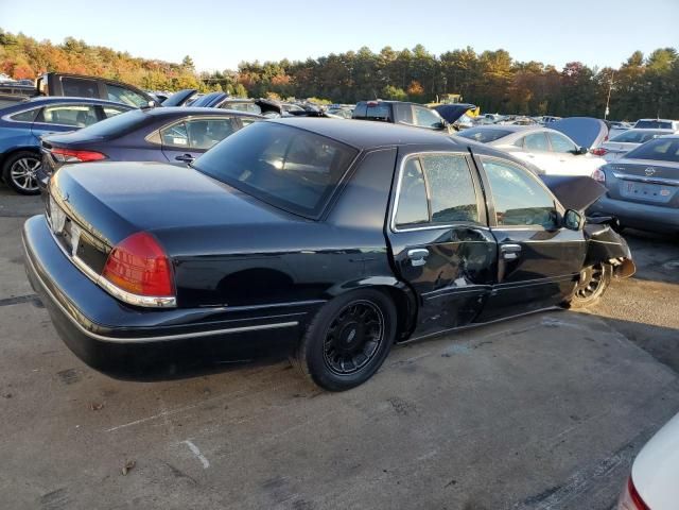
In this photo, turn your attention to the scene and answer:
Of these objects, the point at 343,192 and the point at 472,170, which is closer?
the point at 343,192

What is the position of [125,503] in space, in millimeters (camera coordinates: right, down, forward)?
(-901, 1044, 2258)

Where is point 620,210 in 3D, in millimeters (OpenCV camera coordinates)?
(3727, -585, 7113)

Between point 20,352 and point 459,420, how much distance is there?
273cm

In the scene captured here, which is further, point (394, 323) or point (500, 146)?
point (500, 146)

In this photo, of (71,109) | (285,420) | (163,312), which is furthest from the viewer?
(71,109)

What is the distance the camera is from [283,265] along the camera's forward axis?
2693 mm

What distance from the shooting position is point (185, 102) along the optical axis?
11453mm

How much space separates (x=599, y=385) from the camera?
3.70 meters

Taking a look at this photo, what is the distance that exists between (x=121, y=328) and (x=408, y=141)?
2.05m

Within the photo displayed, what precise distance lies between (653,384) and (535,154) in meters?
6.90

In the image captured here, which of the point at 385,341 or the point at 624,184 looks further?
the point at 624,184

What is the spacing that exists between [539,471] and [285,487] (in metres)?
1.30

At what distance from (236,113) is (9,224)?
9.69 feet

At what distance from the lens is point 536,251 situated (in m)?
4.08

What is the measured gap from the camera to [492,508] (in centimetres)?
245

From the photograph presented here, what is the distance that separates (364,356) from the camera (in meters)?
3.30

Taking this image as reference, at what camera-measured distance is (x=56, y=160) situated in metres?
5.49

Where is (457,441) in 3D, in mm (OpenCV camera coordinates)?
(645, 1016, 2922)

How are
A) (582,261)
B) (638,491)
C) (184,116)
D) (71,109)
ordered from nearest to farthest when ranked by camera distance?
(638,491) → (582,261) → (184,116) → (71,109)

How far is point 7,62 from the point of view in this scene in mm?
53156

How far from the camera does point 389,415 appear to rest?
121 inches

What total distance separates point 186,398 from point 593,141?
498 inches
